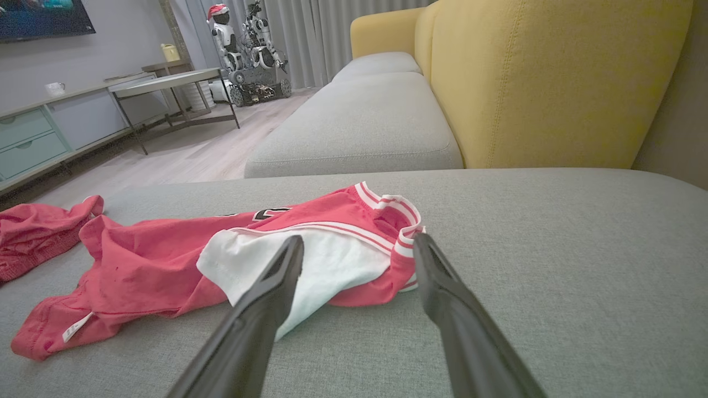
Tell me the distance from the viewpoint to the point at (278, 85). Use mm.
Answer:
3168 mm
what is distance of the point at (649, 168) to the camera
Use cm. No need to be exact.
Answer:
50 cm
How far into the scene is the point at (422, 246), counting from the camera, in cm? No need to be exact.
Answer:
10 cm
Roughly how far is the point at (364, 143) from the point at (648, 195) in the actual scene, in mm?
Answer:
505 mm
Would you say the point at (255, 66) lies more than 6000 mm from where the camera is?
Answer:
no
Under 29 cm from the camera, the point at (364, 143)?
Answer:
no
